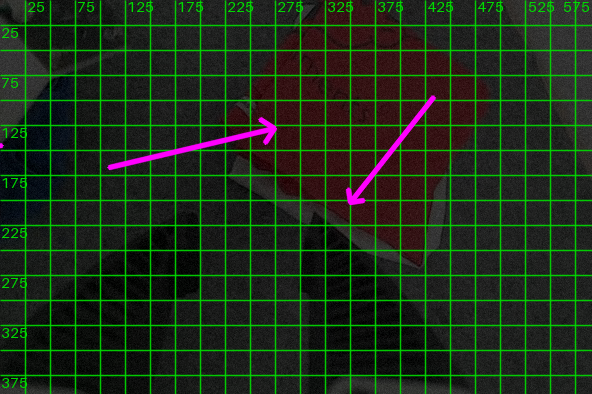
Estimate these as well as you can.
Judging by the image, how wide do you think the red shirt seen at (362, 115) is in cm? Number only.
16.9
